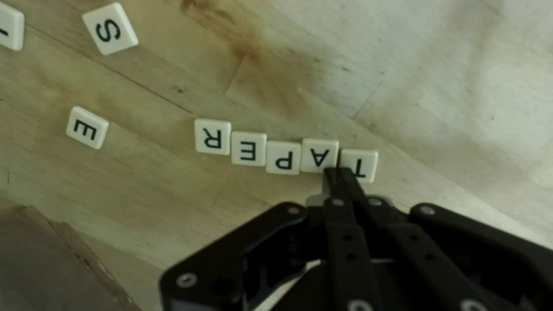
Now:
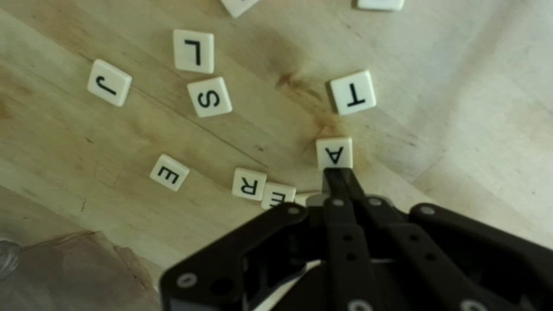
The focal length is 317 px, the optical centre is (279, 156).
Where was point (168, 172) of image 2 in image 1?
[84, 126]
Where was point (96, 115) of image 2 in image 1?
out of view
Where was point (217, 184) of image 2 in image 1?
[141, 137]
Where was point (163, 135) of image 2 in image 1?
[72, 83]
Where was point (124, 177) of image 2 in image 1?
[42, 138]
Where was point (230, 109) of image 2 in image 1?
[135, 42]
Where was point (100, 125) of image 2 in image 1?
[3, 76]
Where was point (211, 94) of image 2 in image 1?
[110, 24]
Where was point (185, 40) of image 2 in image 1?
out of view
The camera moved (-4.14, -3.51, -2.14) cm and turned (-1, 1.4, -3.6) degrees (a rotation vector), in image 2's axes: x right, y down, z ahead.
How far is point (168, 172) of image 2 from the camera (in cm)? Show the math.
In image 1: (84, 126)
Lens distortion: small
Without the rotation = (84, 126) rotated by (1, -1.4, 3.6) degrees = (75, 107)
Shift in x = 75 − 168 = -93 px
Pixels from centre = 75 − 279 = -204 px
Depth = (focal length × move right − pixels from centre × move ahead) ÷ shift = (317 × (-4.14) − (-204) × (-2.14)) ÷ (-93) = (-1312.38 − 436.56) ÷ (-93) = -1748.94 ÷ (-93) = 18.8 cm
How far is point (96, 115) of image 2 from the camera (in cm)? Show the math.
In image 1: out of view, so can't triangulate
Depth ≈ 17.8 cm
